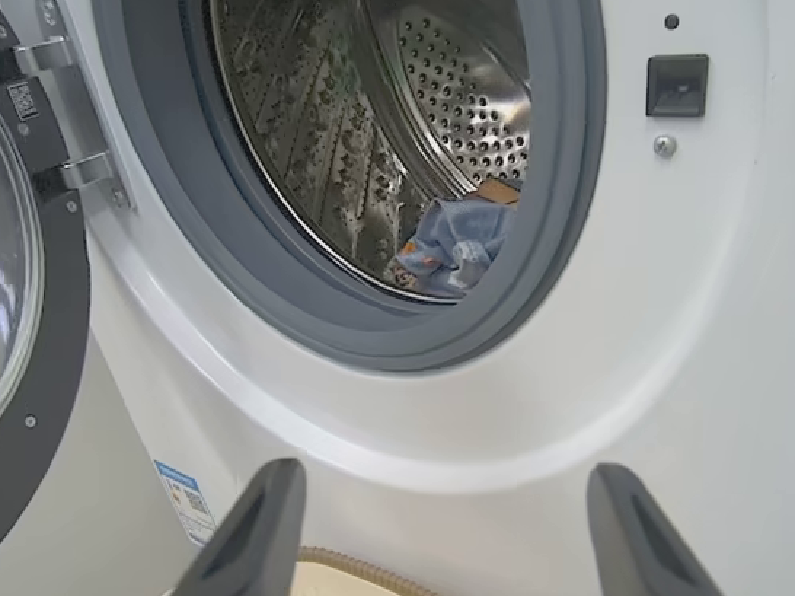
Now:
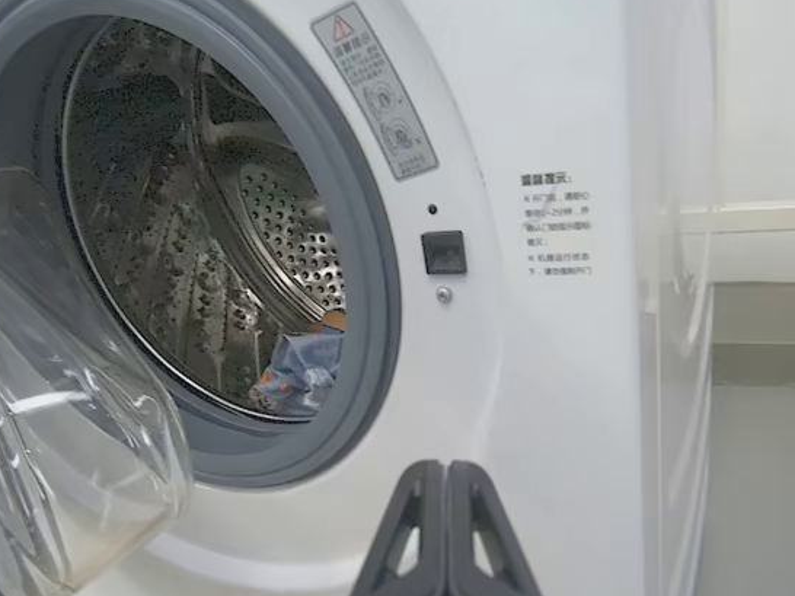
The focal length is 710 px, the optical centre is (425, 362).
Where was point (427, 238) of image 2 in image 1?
[656, 63]
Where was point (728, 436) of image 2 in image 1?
out of view
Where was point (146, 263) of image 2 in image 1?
[289, 112]
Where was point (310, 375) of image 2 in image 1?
[462, 249]
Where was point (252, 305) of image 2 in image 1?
[397, 172]
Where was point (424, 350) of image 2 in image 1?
[620, 222]
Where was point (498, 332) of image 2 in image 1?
[735, 201]
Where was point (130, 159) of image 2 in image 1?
out of view
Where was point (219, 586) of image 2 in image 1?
[336, 470]
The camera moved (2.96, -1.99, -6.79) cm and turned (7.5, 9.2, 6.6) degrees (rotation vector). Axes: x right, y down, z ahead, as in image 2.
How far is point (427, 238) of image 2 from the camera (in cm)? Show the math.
Same point in image 1: (656, 63)
Lens distortion: small
With the camera's turn undone = (656, 63) rotated by (-7.5, -9.2, -6.6) degrees = (500, 159)
Disparity in y = 159 - 238 = -79 px
Pixels from centre = 159 - 362 = -203 px
Depth = (focal length * move down - pixels from centre * move ahead) / disparity = (710 * (-1.99) - (-203) * (-6.79)) / (-79) = (-1412.9 - 1378.37) / (-79) = -2791.27 / (-79) = 35.3 cm
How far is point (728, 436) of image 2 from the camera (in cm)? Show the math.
Same point in image 1: out of view, so can't triangulate
Depth by eye ~ 97.6 cm
